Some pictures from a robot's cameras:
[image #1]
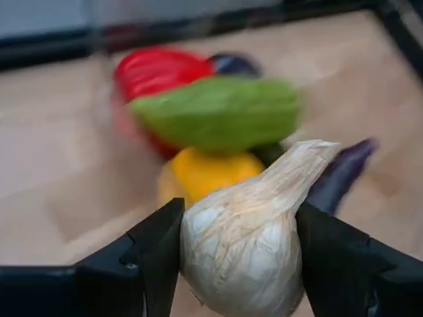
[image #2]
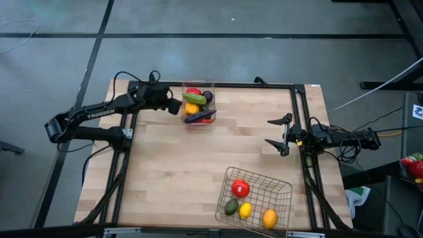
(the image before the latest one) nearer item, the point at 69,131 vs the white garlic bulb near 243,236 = white garlic bulb near 243,236
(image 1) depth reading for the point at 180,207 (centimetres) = 9.8
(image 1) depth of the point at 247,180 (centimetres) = 10.8
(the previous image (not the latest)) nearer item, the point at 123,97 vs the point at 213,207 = point at 213,207
